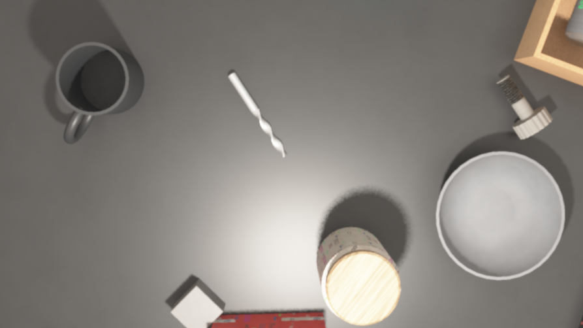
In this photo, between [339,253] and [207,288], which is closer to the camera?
[339,253]

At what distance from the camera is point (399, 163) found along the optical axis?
0.965 m

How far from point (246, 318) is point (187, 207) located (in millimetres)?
131

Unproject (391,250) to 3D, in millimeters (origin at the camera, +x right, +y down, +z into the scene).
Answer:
(106, 92, 970)

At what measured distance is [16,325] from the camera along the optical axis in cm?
97.1

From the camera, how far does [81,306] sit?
0.970m

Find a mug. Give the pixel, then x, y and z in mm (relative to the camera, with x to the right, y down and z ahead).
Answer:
(96, 84), at (-202, -82, 951)

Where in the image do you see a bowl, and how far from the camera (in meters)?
(500,215), 0.965 meters

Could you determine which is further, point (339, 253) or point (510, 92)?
point (510, 92)

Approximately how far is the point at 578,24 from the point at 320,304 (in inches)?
15.31

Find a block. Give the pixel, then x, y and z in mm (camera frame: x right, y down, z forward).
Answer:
[198, 307], at (-95, 146, 933)

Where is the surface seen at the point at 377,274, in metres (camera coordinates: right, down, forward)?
(0.077, 0.099, 0.821)

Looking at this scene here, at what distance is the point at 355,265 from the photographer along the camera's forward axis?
0.820m

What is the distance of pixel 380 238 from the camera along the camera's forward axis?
3.181 ft

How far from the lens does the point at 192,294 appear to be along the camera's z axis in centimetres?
93.2

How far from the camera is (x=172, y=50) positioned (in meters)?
0.954

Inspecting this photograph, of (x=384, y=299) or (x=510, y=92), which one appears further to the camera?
(x=510, y=92)

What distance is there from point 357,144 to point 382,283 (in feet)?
0.625

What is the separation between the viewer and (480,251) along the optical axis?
96.1 cm

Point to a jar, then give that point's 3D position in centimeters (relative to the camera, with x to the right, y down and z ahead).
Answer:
(358, 276), at (6.0, 10.1, 82.1)

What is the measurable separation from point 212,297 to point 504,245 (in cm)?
31.1
